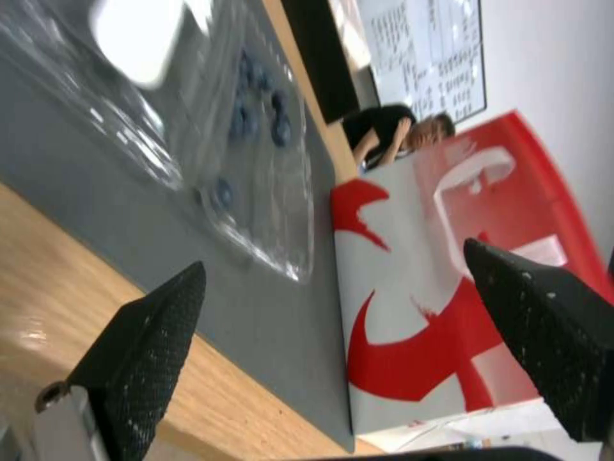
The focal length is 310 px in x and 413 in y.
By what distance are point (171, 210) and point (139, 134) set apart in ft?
0.12

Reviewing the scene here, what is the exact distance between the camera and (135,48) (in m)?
0.16

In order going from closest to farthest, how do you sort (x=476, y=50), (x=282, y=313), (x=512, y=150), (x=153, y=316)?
(x=153, y=316) → (x=282, y=313) → (x=512, y=150) → (x=476, y=50)

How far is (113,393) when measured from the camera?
0.217 feet

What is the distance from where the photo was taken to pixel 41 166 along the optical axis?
126mm

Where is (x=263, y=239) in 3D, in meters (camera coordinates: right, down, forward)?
(-0.038, 0.004, 0.282)

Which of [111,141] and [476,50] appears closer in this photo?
[111,141]

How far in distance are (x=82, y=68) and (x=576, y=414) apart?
214 mm

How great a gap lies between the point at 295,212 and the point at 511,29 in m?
2.94

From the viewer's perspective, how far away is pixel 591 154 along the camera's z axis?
284.0 cm

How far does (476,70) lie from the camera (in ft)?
8.62

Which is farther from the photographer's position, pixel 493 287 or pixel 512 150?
pixel 512 150

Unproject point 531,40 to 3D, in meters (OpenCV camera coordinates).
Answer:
(1.828, -1.174, 2.472)

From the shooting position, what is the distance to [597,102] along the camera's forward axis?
263.3cm

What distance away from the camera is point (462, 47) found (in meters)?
2.55

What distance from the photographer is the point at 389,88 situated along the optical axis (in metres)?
2.83

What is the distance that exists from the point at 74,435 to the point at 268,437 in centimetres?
18.4

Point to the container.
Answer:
(256, 148)
